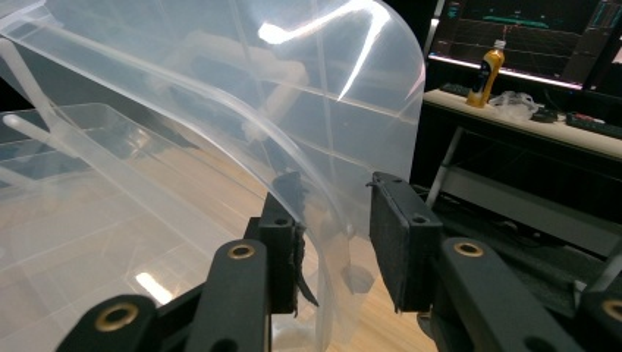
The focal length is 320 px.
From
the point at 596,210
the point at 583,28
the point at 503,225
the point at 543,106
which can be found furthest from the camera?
the point at 503,225

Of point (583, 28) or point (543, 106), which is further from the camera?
point (543, 106)

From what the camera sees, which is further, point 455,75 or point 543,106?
point 455,75

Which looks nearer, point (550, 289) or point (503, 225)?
point (550, 289)

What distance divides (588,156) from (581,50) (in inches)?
22.39

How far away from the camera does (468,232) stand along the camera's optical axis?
68.94 inches

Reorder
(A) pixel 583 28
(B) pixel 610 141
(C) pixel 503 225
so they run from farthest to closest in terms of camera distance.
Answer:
(C) pixel 503 225, (A) pixel 583 28, (B) pixel 610 141

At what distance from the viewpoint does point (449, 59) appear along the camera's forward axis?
55.00 inches

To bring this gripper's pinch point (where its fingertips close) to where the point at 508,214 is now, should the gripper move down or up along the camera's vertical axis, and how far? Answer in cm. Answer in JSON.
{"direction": "down", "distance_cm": 17.7}

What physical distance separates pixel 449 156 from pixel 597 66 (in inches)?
24.06

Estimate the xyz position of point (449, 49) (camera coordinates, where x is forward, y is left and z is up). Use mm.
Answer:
(1388, -609, 555)

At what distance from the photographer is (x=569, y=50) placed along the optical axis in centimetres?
116.8

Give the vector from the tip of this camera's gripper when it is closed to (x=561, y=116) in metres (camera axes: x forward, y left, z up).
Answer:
(1.091, -0.945, 0.232)

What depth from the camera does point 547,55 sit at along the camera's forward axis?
1208mm

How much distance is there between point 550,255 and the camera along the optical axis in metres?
1.681

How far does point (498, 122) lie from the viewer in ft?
3.131

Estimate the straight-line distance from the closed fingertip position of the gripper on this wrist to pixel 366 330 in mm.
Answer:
285

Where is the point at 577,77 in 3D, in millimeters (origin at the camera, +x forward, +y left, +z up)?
(1186, -1000, 371)

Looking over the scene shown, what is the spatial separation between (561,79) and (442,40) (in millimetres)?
480

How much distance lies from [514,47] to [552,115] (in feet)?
1.101

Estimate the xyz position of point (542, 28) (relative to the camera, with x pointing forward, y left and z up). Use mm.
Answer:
(1187, -869, 553)

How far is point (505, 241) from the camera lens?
5.681 feet

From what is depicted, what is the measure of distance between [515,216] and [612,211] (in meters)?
0.536

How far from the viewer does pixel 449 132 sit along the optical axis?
1.796 metres

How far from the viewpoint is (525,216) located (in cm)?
144.8

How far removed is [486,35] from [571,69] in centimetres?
33.0
